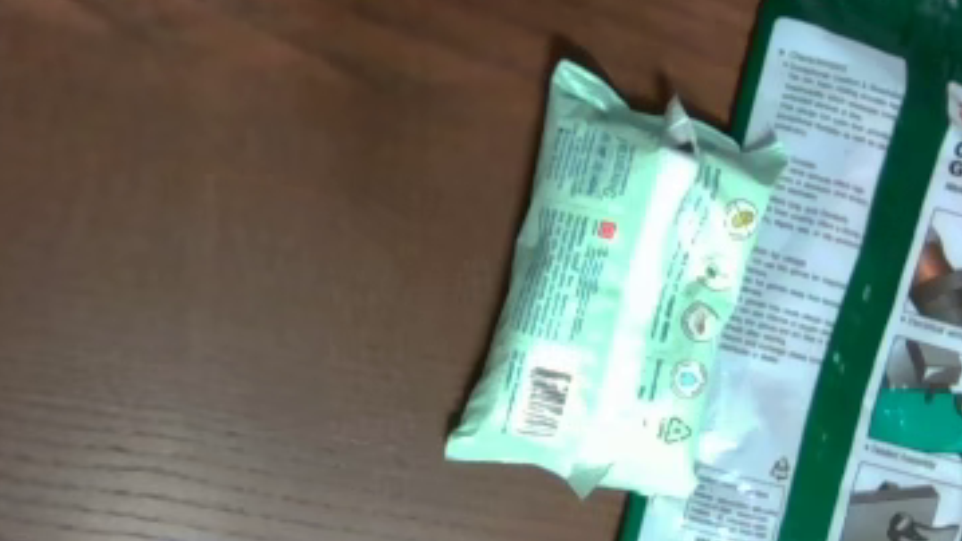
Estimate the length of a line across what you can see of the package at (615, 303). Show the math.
Physical size ≈ 12.8 cm
Edge pixels: (565, 478), (675, 100)
Size in the image = √((675 − 565)² + (478 − 100)²) = 394 px
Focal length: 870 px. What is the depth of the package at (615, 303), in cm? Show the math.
Distance = focal length × physical size ÷ size in the image = 870 × 12.8 ÷ 394 = 28.3 cm
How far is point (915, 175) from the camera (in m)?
0.309
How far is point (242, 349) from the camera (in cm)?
27.8
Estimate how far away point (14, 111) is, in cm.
25.8
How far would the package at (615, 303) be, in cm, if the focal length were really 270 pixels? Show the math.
Distance = focal length × physical size ÷ size in the image = 270 × 12.8 ÷ 394 = 8.8 cm
